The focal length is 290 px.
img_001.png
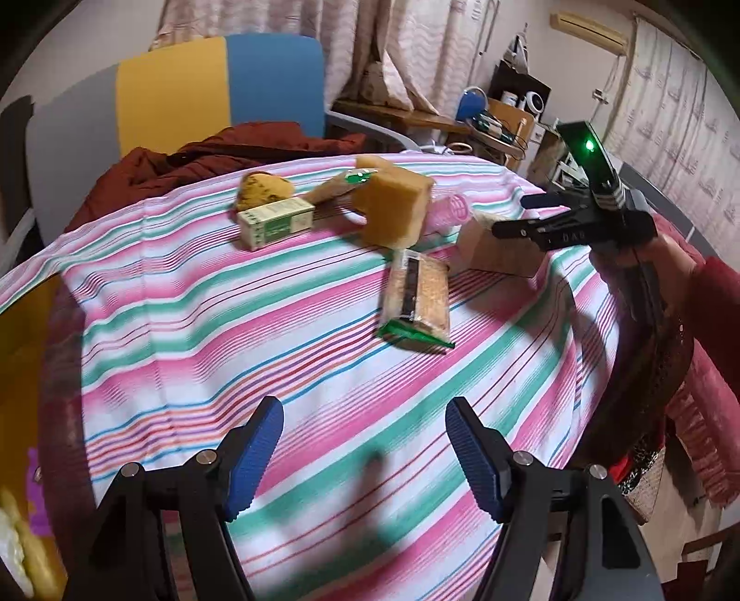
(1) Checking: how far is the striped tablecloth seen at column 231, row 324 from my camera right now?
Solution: 19.2 centimetres
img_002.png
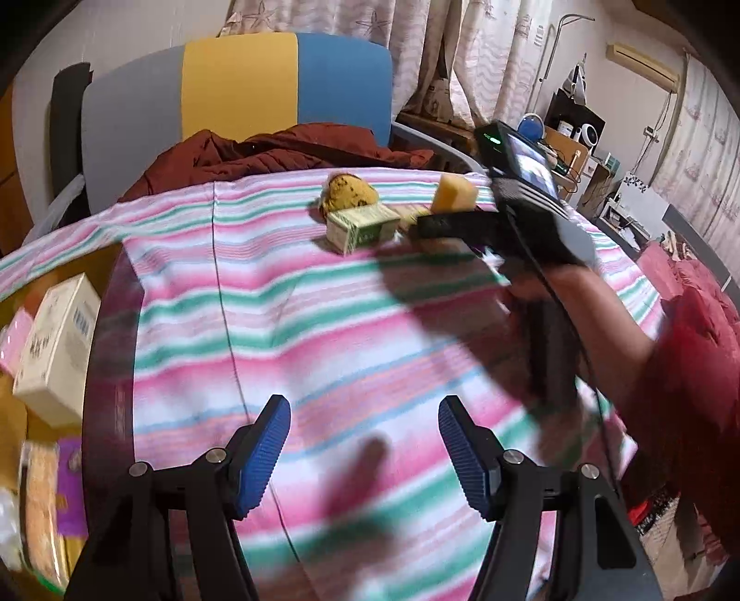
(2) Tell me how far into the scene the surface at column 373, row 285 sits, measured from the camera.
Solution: 23.4 centimetres
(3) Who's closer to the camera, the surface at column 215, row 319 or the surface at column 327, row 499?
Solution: the surface at column 327, row 499
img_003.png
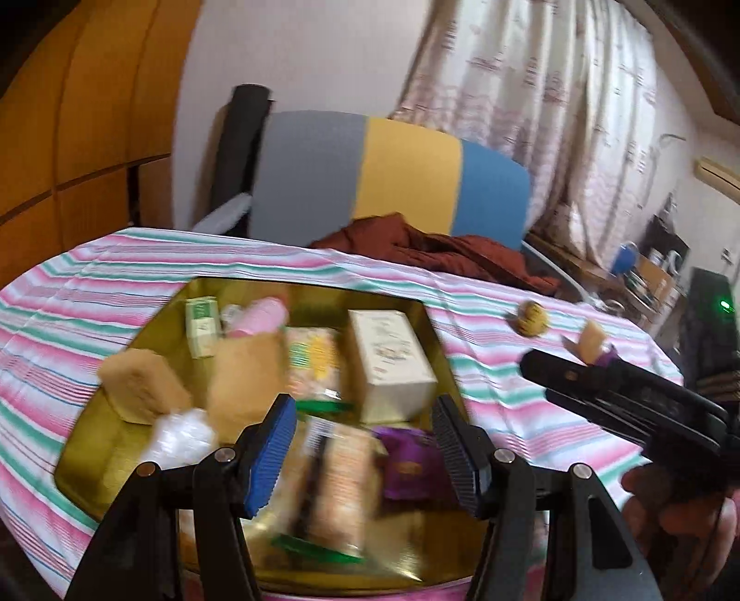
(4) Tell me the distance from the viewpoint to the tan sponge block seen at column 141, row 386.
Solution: 15.0 centimetres
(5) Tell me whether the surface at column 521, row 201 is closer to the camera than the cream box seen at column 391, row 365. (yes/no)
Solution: no
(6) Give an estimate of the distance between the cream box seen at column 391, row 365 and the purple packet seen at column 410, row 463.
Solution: 7.7 centimetres
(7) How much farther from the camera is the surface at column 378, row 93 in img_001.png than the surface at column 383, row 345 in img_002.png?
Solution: 78.0 centimetres
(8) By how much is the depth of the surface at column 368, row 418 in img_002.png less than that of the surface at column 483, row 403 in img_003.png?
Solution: 10.3 centimetres
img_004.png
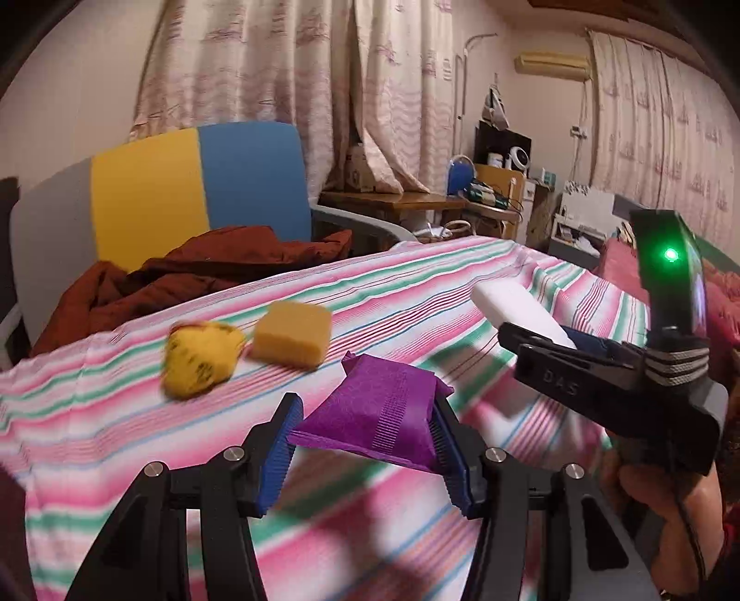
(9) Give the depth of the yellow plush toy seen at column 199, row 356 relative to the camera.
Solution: 18.2 centimetres
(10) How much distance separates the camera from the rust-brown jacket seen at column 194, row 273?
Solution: 42.1 centimetres
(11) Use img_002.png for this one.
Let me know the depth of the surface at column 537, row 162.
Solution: 17.4 centimetres
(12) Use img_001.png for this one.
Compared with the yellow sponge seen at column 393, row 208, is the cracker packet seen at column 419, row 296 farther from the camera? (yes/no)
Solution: no
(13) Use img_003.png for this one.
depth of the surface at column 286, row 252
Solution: 47.0 centimetres
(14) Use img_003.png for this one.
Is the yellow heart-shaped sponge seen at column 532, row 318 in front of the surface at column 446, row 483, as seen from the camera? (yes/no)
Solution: no
